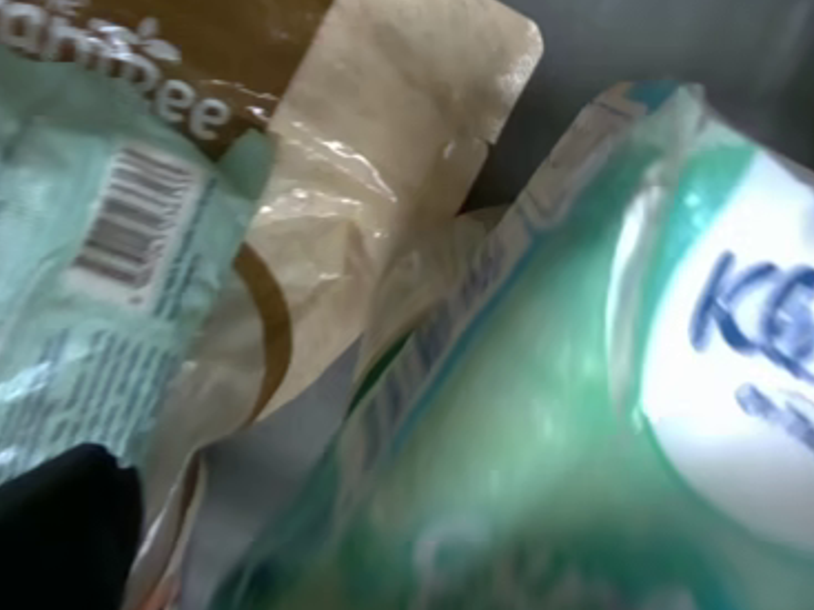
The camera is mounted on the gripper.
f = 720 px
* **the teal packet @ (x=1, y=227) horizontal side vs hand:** left
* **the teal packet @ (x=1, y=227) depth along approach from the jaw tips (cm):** 4
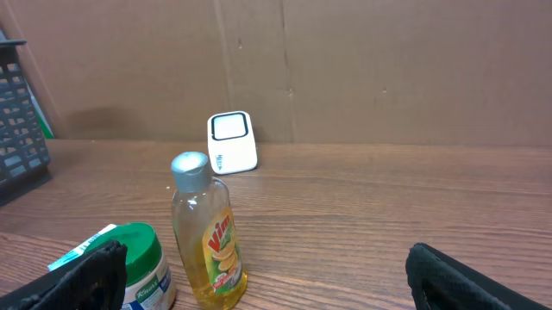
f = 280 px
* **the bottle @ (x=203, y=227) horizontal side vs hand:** left
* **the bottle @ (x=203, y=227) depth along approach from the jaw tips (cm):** 12
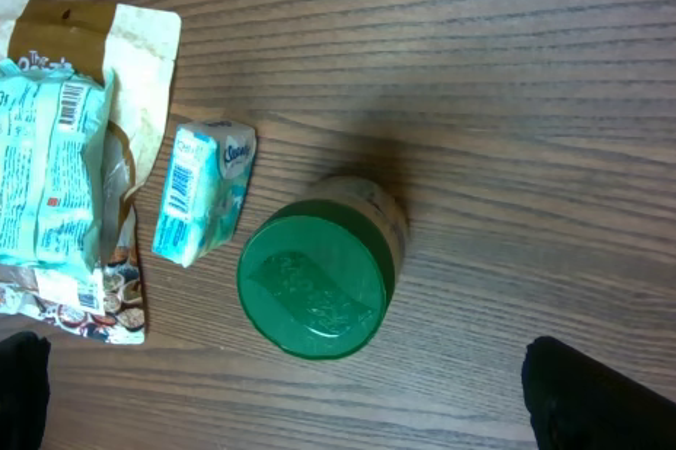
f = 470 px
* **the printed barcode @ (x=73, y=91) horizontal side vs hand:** left
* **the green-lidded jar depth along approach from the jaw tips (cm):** 9
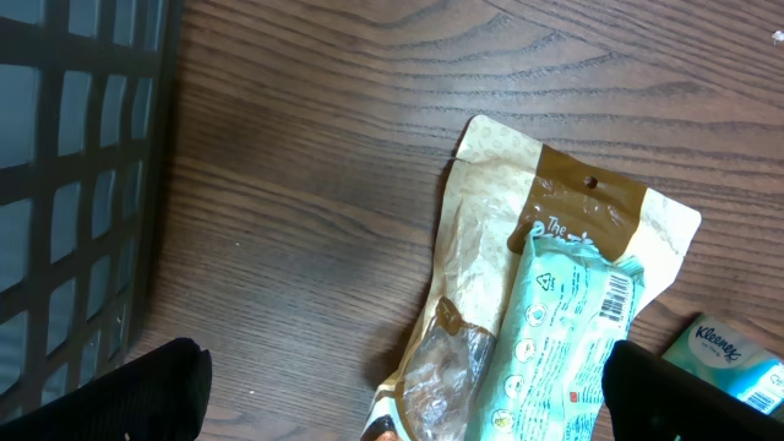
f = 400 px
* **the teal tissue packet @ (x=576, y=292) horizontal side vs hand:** right
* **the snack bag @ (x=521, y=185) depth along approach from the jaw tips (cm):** 13
